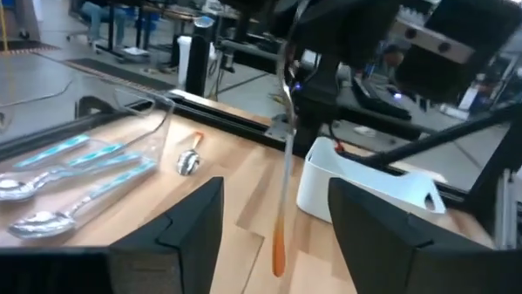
**Question:** up or down, end-effector frame, gripper line to the spoon seen at <46, 224>, how far
(in millimeters)
**Answer:** 122 mm down

**Question:** How far forward of the tool tip is the teal handle seen at <147, 166>, along the tool axis, in millimeters?
**Answer:** Approximately 297 mm

**Question:** Should the TCP slide left or right to align with the spoon seen at <46, 224>?
**Answer:** Left

**Question:** left or right of the gripper, the teal handle seen at <147, 166>?
**Answer:** Left

